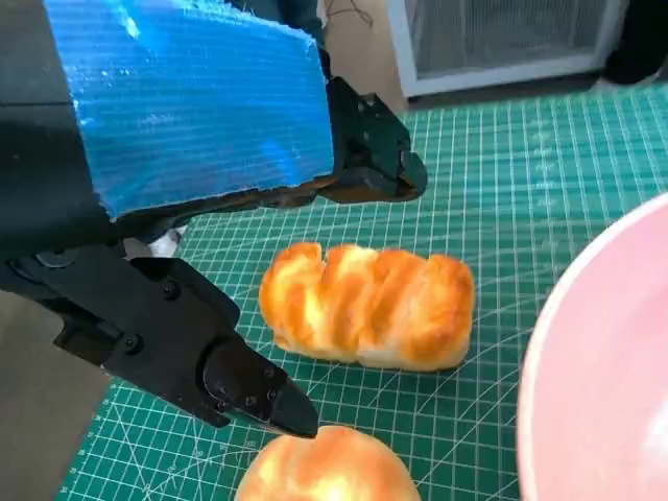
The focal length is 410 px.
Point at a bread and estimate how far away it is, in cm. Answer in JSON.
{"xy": [390, 307], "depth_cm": 18.9}
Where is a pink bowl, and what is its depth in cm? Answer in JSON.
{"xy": [592, 418], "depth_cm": 14.8}
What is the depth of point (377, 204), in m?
0.290
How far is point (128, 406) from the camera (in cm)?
25.1
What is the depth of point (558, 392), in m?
0.124
